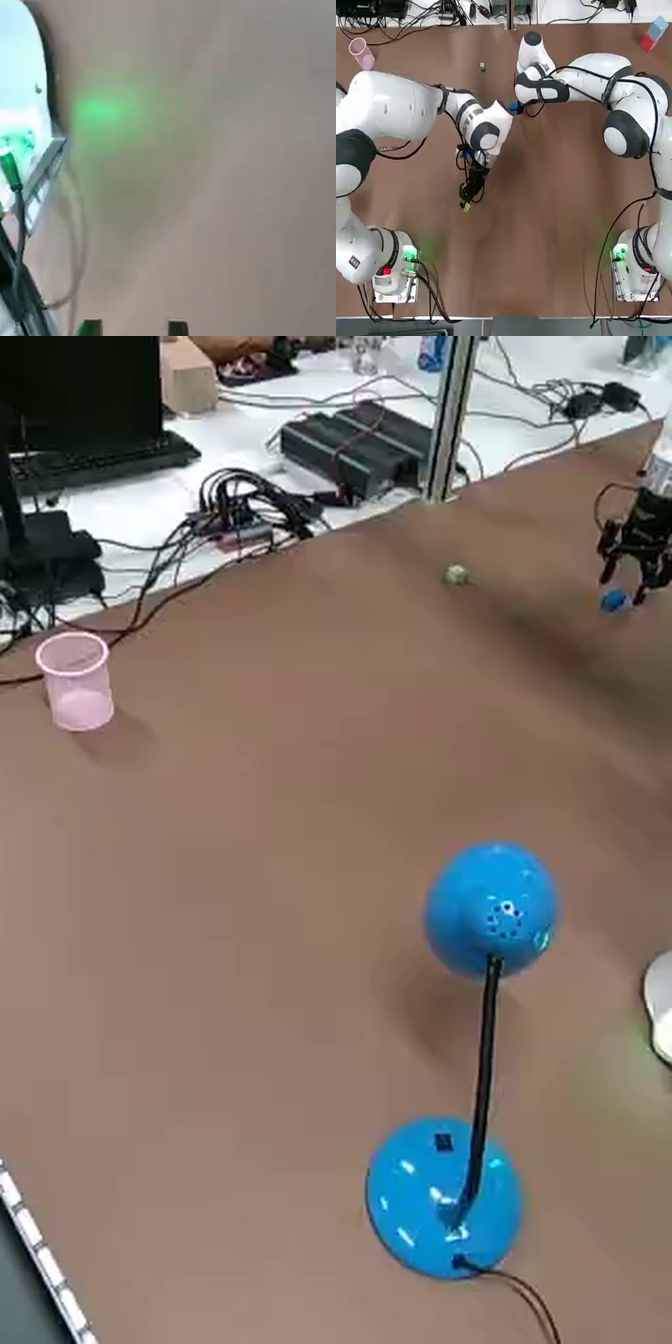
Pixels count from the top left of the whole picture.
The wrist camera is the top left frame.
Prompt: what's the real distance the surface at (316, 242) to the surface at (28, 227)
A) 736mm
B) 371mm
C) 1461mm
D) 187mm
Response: B

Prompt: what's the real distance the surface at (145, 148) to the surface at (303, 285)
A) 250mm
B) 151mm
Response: B

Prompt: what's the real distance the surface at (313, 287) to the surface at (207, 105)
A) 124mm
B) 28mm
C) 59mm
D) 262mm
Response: A

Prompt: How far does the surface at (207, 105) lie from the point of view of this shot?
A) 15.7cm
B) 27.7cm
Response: B

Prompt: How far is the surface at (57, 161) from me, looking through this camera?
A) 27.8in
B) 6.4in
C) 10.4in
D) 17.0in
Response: D

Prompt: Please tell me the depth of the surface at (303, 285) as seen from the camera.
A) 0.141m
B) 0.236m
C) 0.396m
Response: B

